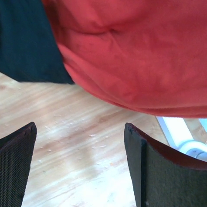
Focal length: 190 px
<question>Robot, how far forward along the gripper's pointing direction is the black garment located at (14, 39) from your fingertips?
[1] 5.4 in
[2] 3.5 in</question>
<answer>1</answer>
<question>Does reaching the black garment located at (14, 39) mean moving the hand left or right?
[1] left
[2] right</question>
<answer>1</answer>
